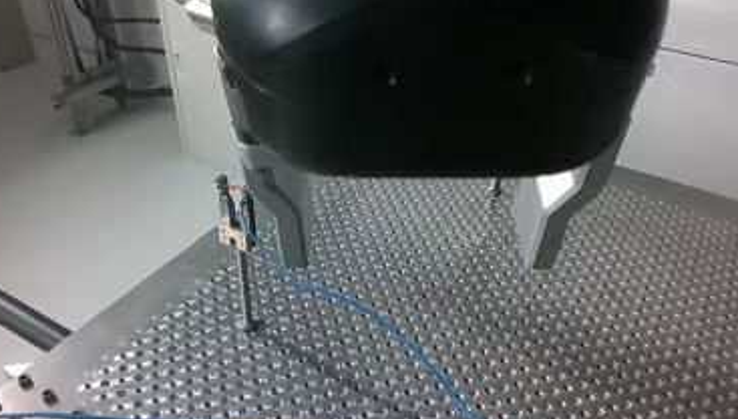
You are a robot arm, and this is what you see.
The perforated metal desk at x=644, y=363 sits 1.9 feet from the camera.
Taking depth into account, the perforated metal desk at x=644, y=363 and the slim steel post at x=242, y=285 are 1.3 feet apart.
Weighing the slim steel post at x=242, y=285 against point x=115, y=254 for camera distance, the nearer is the slim steel post at x=242, y=285.
Given point x=664, y=226 and the small pale clip at x=232, y=234, the farther one from the lens is point x=664, y=226.
Along the optical axis, point x=81, y=57 lies beyond point x=433, y=361 by 5.6 feet.
